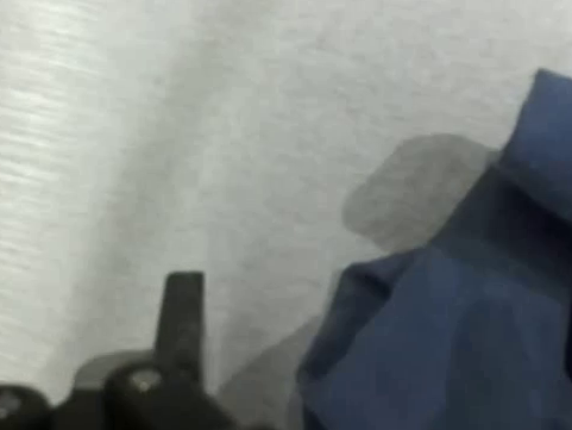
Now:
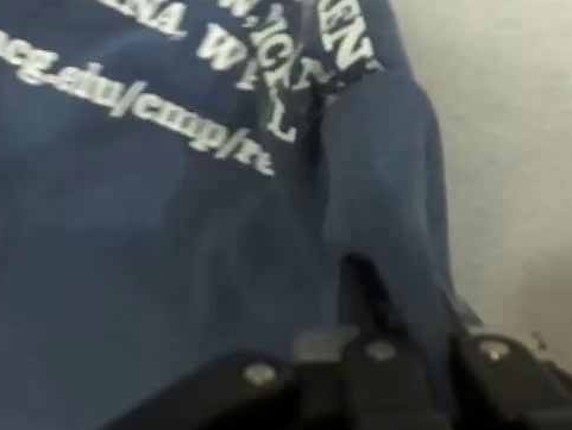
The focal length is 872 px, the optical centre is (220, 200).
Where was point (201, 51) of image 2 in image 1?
out of view
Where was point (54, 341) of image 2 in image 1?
out of view
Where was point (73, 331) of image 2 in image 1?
out of view
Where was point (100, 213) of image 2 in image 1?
out of view
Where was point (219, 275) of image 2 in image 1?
out of view
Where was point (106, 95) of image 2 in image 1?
out of view
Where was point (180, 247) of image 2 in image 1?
out of view
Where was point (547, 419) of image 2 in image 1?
on the gripper
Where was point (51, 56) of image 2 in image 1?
out of view
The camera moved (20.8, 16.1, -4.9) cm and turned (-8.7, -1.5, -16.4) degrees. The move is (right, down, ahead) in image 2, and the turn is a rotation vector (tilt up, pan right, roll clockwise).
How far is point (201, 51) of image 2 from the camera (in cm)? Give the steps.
Same point in image 1: out of view, so can't triangulate
Estimated depth ≈ 23.4 cm
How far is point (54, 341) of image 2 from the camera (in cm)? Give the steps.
Same point in image 1: out of view, so can't triangulate
Estimated depth ≈ 24.8 cm
